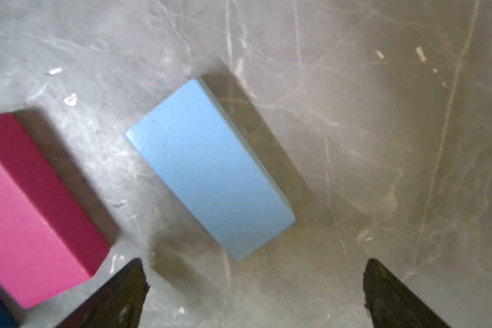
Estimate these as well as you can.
Operator: left/right + up/down from the gripper's centerline to the light-blue block at (188, 140)
Use cm.
Robot: Left 1.9cm, up 5.3cm
Operator: Tell me the distance from the camera to the light-blue block at (188, 140). Use cm.
Robot: 7.6cm
